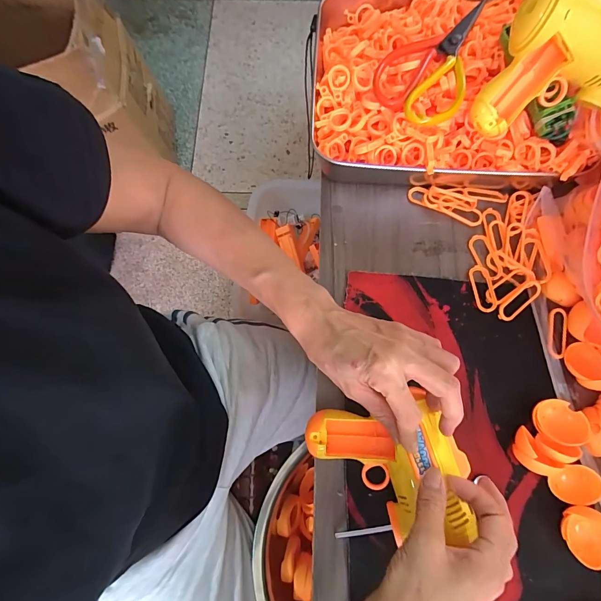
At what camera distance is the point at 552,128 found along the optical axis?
1.118 ft

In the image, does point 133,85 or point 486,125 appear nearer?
point 486,125

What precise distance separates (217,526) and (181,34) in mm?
1699

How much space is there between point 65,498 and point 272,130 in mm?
1315

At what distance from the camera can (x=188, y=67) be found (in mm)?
1373

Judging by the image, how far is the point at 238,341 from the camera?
48.4cm

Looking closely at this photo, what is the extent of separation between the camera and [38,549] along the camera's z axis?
18.2 centimetres

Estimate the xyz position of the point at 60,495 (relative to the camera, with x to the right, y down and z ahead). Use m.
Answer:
(-0.137, 0.112, 0.195)

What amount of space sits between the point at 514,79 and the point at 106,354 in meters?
0.43

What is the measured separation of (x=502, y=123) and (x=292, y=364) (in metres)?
0.36

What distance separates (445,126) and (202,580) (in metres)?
0.59

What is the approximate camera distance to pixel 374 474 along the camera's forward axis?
0.30 metres

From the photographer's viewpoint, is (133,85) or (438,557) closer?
(438,557)

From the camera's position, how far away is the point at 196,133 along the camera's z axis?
1.31m

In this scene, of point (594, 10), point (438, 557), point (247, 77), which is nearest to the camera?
point (438, 557)

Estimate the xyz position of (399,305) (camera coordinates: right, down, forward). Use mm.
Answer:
(108, 6, 368)

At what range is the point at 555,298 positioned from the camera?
35.9 cm

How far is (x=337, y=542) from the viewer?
299mm

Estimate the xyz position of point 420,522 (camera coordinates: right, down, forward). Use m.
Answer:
(0.081, 0.151, 0.218)

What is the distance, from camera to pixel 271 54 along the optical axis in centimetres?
138.6

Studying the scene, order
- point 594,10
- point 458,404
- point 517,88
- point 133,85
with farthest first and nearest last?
point 133,85 → point 517,88 → point 594,10 → point 458,404

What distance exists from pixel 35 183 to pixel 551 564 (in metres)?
0.48

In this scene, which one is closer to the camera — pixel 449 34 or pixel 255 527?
pixel 449 34
